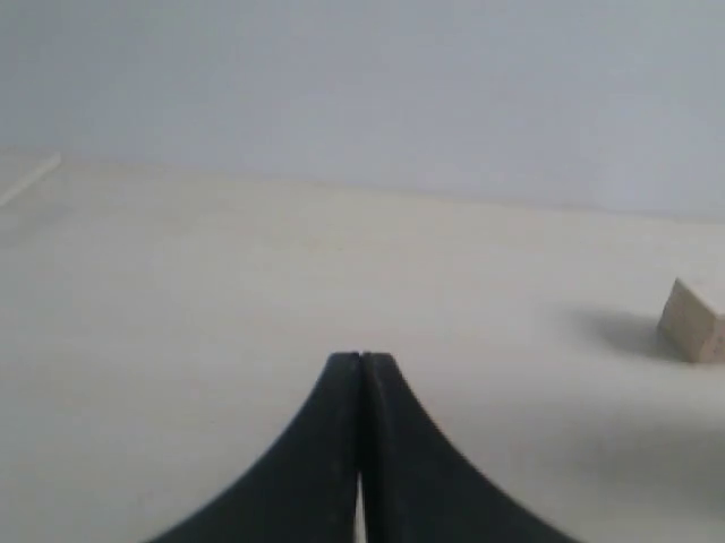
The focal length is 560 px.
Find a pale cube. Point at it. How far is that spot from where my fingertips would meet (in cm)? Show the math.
Where the fingertips would meet: at (368, 394), depth: about 12.0 cm
Pale cube: at (693, 322), depth: about 45.8 cm
Ahead = object depth - fingertip depth = 45.8 - 12.0 = 33.8 cm
Right of the fingertips: about 26.9 cm
Down from the fingertips: about 3.0 cm
Straight-line distance = sqrt(ahead^2 + right^2 + down^2) = sqrt(33.8^2 + 26.9^2 + 3.0^2) = 43.3 cm
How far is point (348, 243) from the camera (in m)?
0.578
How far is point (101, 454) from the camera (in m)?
0.338
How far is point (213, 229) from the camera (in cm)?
58.0
